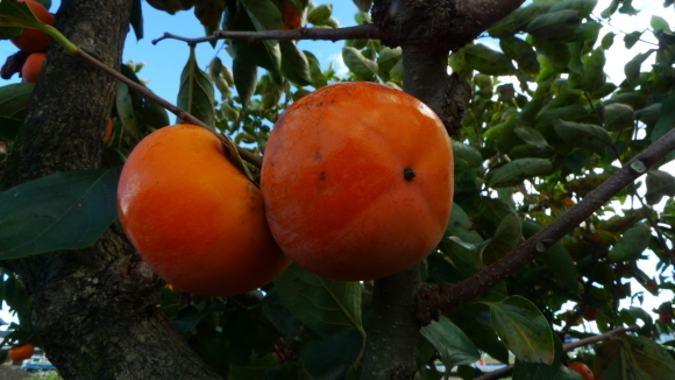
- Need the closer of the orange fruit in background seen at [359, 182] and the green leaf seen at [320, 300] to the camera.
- The orange fruit in background
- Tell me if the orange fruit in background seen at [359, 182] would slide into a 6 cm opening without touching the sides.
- No
